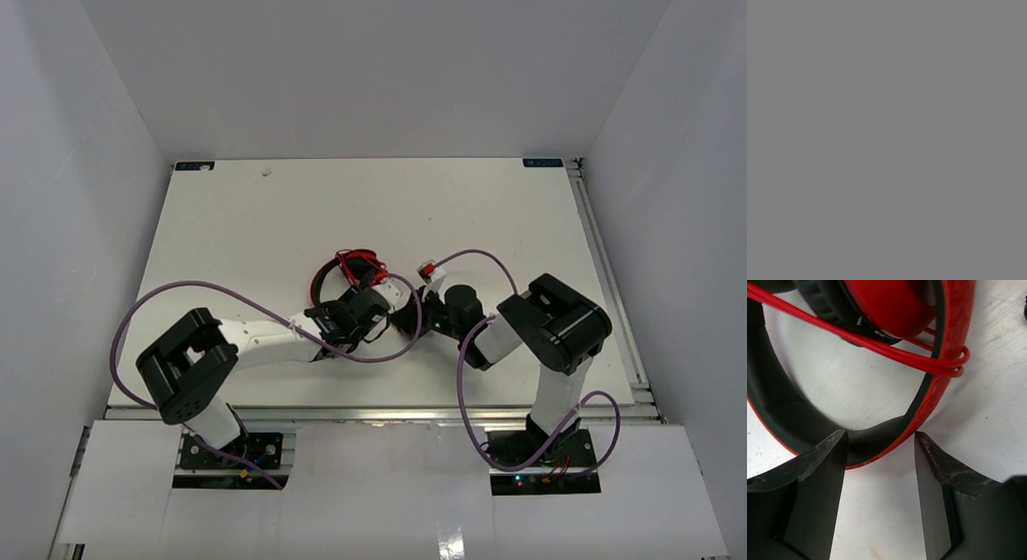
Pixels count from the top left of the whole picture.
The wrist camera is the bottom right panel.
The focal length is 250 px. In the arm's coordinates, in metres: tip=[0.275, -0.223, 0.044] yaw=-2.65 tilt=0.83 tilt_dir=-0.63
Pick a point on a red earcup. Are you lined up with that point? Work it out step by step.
Red earcup: pixel (881, 291)
Spot straight below the gripper: (880, 436)
Offset right in the image ≈ 0.025 m
Offset up in the image ≈ 0.067 m
Image right, in the arm's axes = (cos(yaw), sin(yaw)) = (cos(-2.65), sin(-2.65)) = (-0.882, -0.472)
Image up, in the arm's axes = (-sin(yaw), cos(yaw)) = (0.472, -0.882)
Move = offset right × image right + offset up × image up = 0.025 × (-0.882, -0.472) + 0.067 × (0.472, -0.882) = (0.010, -0.071) m
Goal = tip + move = (0.275, -0.223) + (0.010, -0.071) = (0.285, -0.294) m
Length of the move = √(0.010² + (-0.071)²) = 0.072 m
Lined up (within 0.02 m)? 0.072 ≥ 0.02, so no
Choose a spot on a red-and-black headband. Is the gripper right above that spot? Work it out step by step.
Red-and-black headband: pixel (753, 380)
Spot straight below the gripper: (880, 436)
Offset right in the image ≈ -0.105 m
Offset up in the image ≈ 0.031 m
Image right, in the arm's axes = (cos(yaw), sin(yaw)) = (cos(-2.65), sin(-2.65)) = (-0.882, -0.472)
Image up, in the arm's axes = (-sin(yaw), cos(yaw)) = (0.472, -0.882)
Move = offset right × image right + offset up × image up = -0.105 × (-0.882, -0.472) + 0.031 × (0.472, -0.882) = (0.107, 0.022) m
Goal = tip + move = (0.275, -0.223) + (0.107, 0.022) = (0.382, -0.201) m
Length of the move = √(0.107² + 0.022²) = 0.109 m
Lined up (within 0.02 m)? 0.109 ≥ 0.02, so no
